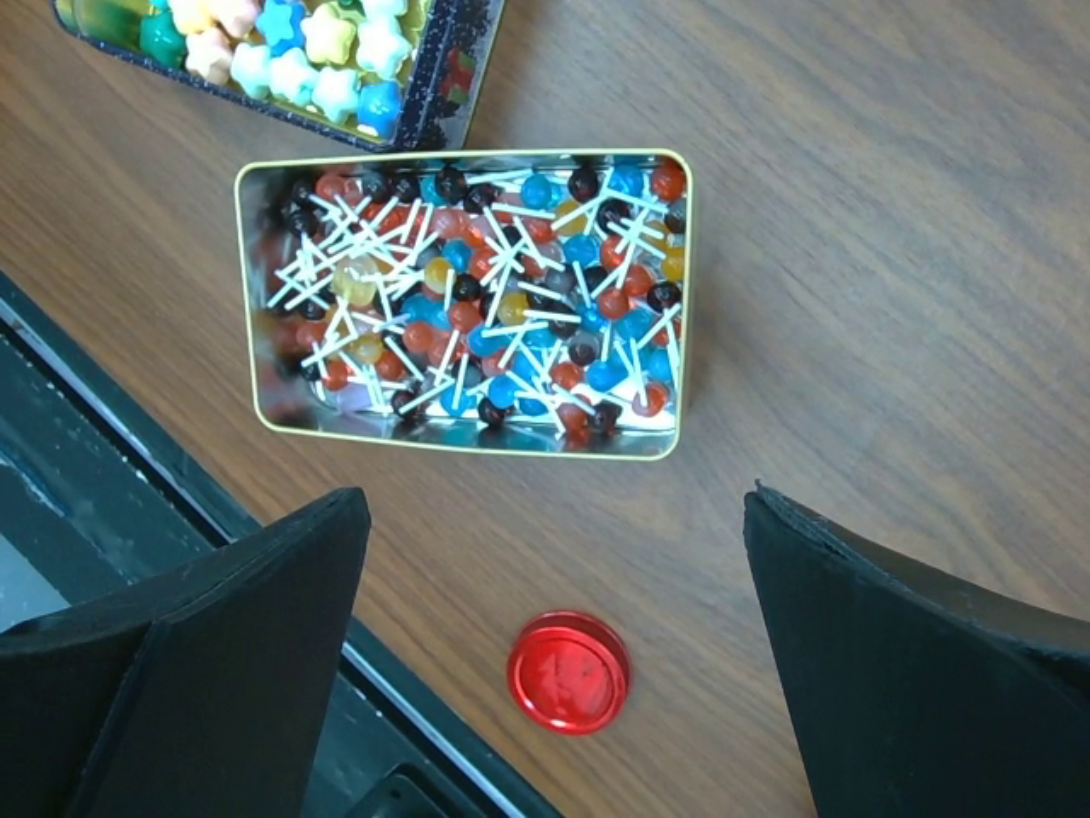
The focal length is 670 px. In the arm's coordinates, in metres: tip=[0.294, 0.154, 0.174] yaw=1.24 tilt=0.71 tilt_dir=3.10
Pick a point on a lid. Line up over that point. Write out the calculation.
Lid: at (569, 668)
Where the gripper would land: (637, 393)
Error right in the image ≈ -0.031 m
Error up in the image ≈ -0.142 m
Image right, in the arm's axes = (cos(yaw), sin(yaw)) = (cos(1.24), sin(1.24)) = (0.325, 0.946)
Image up, in the arm's axes = (-sin(yaw), cos(yaw)) = (-0.946, 0.325)
Move = error right × image right + error up × image up = -0.031 × (0.325, 0.946) + (-0.142) × (-0.946, 0.325) = (0.124, -0.075) m
Target = tip + move = (0.294, 0.154) + (0.124, -0.075) = (0.418, 0.079) m
Distance to move = √(0.124² + (-0.075)²) = 0.145 m
Already lined up (within 0.02 m)? 0.145 ≥ 0.02, so no
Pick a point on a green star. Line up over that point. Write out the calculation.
Green star: at (160, 41)
Where the gripper would land: (637, 393)
Error right in the image ≈ -0.224 m
Error up in the image ≈ 0.157 m
Image right, in the arm's axes = (cos(yaw), sin(yaw)) = (cos(1.24), sin(1.24)) = (0.325, 0.946)
Image up, in the arm's axes = (-sin(yaw), cos(yaw)) = (-0.946, 0.325)
Move = error right × image right + error up × image up = -0.224 × (0.325, 0.946) + 0.157 × (-0.946, 0.325) = (-0.221, -0.161) m
Target = tip + move = (0.294, 0.154) + (-0.221, -0.161) = (0.073, -0.007) m
Distance to move = √((-0.221)² + (-0.161)²) = 0.273 m
Already lined up (within 0.02 m)? 0.273 ≥ 0.02, so no
